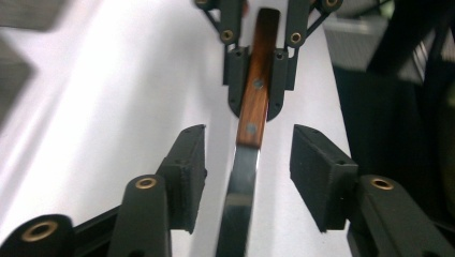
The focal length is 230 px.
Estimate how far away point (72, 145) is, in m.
0.168
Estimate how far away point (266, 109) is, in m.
0.127
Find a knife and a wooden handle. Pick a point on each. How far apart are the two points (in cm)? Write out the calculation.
Knife: at (233, 237), depth: about 9.5 cm
Wooden handle: at (254, 102), depth: about 12.8 cm
Difference across the image: about 6.0 cm
Depth difference = 12.8 - 9.5 = 3.3 cm
Distance = sqrt(difference across the image^2 + depth difference^2) = sqrt(6.0^2 + 3.3^2) = 6.8 cm
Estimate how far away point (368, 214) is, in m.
0.060
